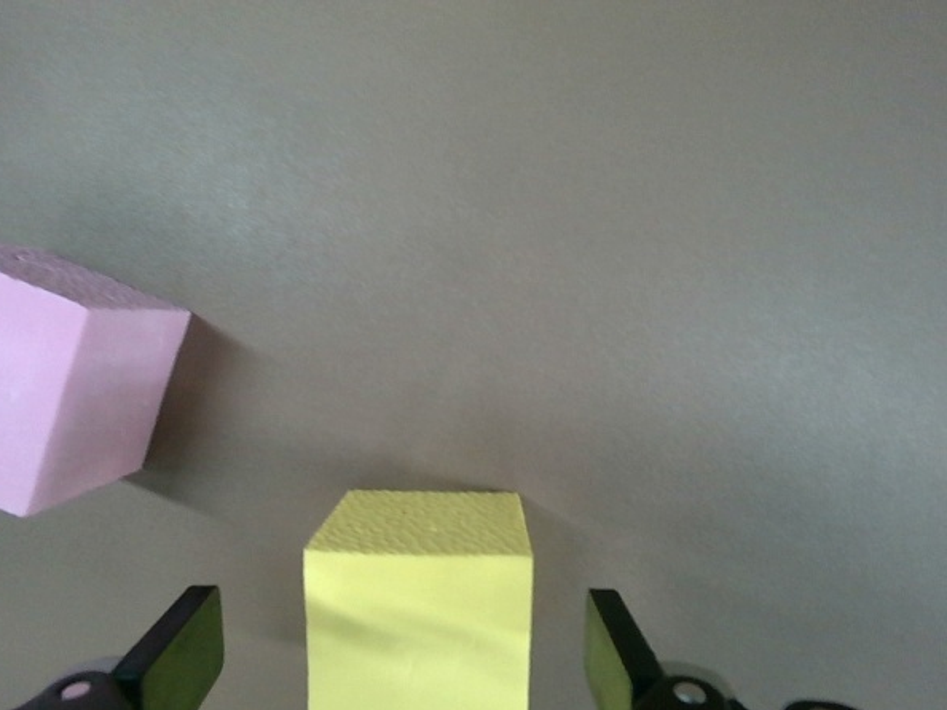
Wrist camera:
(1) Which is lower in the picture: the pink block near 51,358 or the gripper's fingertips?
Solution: the gripper's fingertips
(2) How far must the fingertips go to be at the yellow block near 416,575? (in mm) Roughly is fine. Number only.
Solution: 15
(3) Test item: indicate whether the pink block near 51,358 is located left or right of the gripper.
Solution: left
